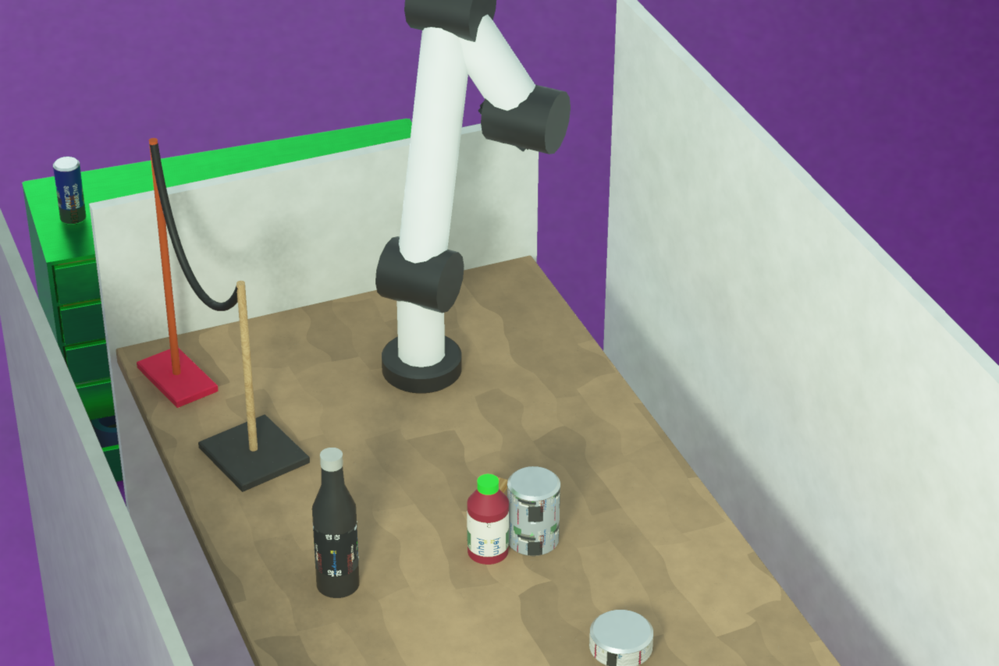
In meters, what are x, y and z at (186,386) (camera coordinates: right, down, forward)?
(-0.484, 0.083, 3.451)

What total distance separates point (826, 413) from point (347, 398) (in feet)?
2.450

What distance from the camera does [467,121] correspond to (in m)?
5.863

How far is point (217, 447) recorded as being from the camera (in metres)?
3.329

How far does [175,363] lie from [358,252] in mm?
371

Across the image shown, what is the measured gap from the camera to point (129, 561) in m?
2.692

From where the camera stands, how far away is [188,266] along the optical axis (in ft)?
10.809

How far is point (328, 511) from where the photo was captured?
9.839ft

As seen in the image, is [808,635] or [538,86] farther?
[538,86]

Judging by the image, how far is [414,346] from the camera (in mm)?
3440

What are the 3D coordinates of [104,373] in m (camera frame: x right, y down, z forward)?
(-0.814, 0.083, 4.591)

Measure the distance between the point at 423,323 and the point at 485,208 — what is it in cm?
34.7

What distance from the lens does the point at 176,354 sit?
11.326 feet

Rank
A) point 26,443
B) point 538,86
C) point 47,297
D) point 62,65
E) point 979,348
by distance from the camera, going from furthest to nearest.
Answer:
point 62,65 → point 47,297 → point 26,443 → point 538,86 → point 979,348

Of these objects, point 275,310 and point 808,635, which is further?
point 275,310

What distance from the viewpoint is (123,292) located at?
350.2cm

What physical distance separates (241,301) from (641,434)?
25.65 inches
